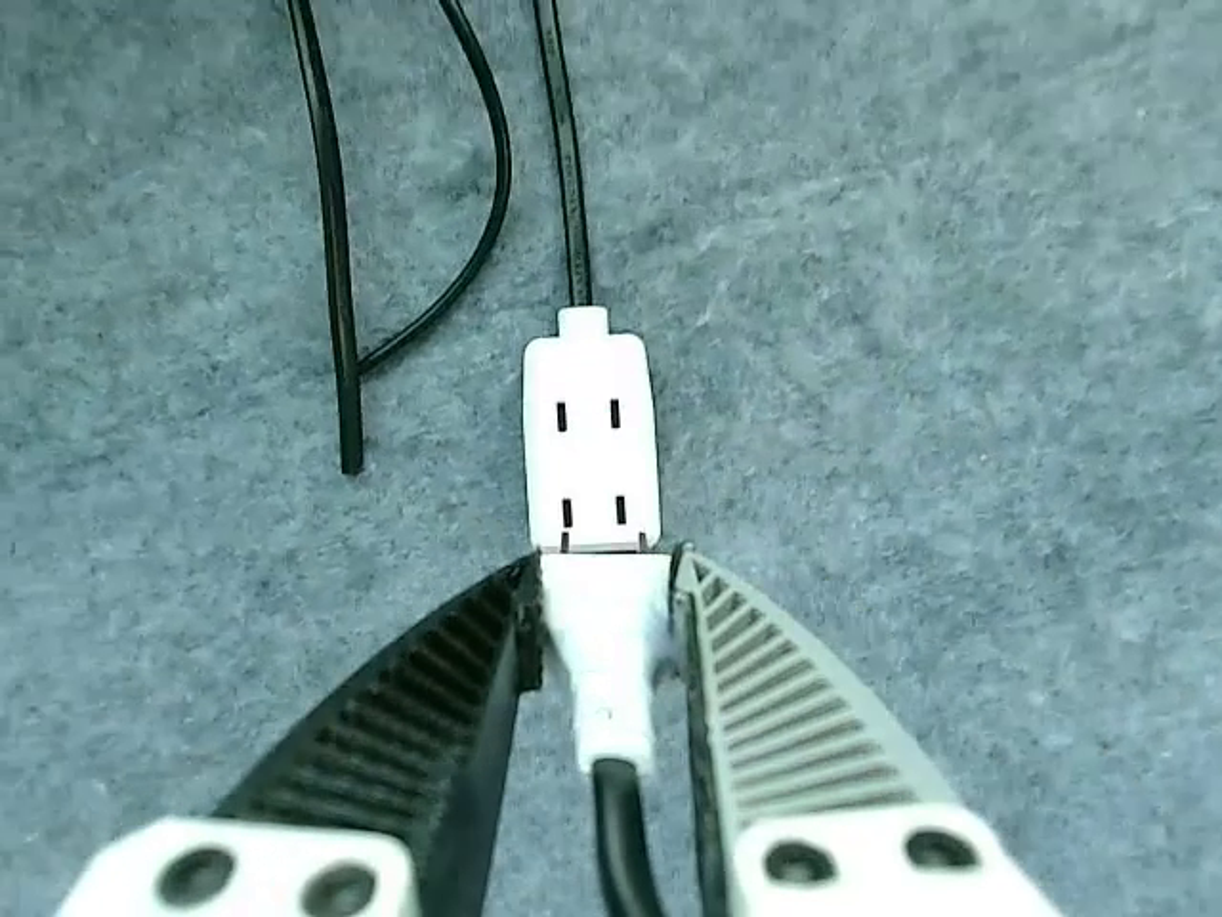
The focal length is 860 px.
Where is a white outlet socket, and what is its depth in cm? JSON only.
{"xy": [594, 436], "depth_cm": 19.1}
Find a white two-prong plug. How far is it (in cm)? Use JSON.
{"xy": [606, 669], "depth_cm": 12.2}
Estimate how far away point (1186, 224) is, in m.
0.208
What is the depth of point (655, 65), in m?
0.205
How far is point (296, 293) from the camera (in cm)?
20.7
